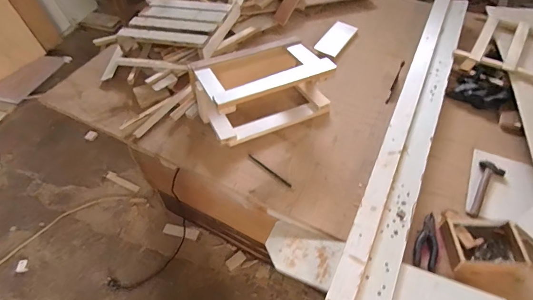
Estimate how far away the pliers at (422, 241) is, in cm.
76.3
